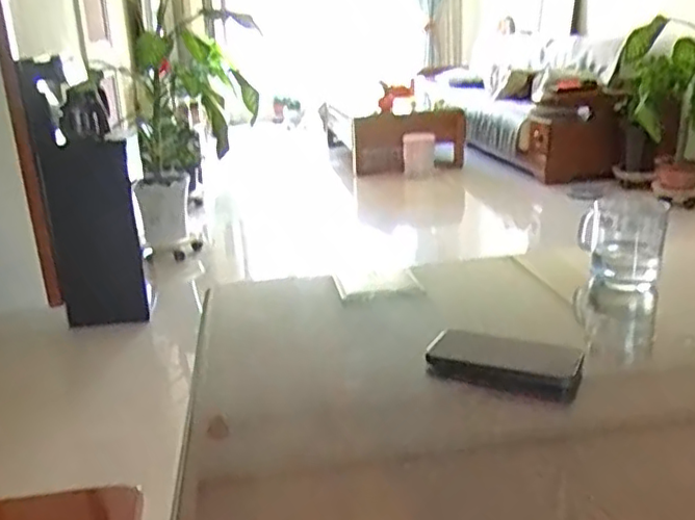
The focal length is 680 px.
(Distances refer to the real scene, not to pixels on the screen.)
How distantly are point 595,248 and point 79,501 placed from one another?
2.578 ft

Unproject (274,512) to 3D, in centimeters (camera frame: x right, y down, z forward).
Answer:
(-7.4, 25.5, 68.8)

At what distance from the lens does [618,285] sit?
0.87 m

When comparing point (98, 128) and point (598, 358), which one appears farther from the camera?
point (98, 128)

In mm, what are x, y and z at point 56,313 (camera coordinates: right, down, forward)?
(-1007, 186, 2355)

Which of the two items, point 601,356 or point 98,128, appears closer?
point 601,356

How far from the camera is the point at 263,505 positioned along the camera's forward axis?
0.68m

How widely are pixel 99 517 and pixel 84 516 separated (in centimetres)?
2.0

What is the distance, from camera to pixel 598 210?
0.87 meters

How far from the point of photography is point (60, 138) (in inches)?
98.90

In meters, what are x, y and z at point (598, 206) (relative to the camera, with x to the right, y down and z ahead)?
(0.321, -0.068, 0.868)

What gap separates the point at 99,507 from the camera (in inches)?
36.97

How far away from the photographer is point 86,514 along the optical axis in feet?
3.07

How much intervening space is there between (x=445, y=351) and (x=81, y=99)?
2236 millimetres

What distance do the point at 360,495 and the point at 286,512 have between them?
7.8 cm

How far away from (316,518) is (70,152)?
2.26 metres

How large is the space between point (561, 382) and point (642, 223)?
0.30m

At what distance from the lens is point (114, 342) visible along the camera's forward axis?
97.91 inches

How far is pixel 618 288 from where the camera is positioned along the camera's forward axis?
0.87 metres
